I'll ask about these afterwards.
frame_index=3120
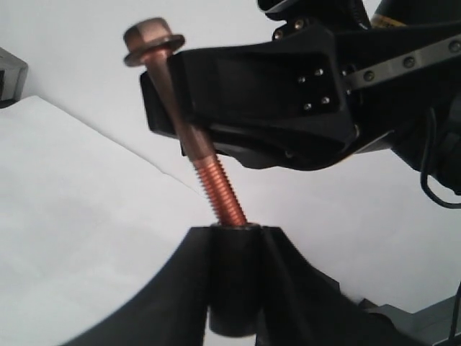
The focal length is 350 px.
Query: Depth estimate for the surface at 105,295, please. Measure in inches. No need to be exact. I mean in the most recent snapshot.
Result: Approximately 18 in.
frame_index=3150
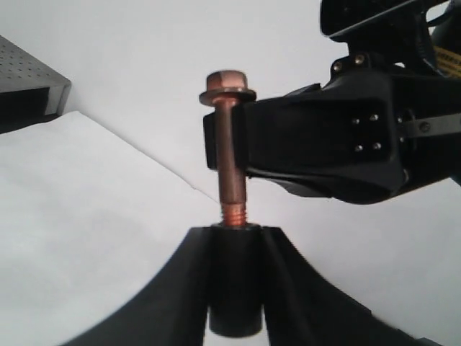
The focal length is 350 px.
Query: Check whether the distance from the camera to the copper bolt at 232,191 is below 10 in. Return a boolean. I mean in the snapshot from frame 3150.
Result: True
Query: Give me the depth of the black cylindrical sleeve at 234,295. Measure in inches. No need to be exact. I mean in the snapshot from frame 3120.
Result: It's roughly 4 in from the lens.
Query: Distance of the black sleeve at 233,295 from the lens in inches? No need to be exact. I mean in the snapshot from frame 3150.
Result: That's 4 in.
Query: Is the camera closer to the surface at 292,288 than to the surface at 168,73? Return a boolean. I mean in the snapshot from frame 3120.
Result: True
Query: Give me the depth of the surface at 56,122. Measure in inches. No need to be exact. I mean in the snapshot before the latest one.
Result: I'd say 29 in.
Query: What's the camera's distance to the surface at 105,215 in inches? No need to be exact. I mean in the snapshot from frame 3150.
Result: Estimated at 23 in.
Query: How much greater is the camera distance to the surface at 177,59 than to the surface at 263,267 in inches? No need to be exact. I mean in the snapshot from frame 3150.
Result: 24 in behind.
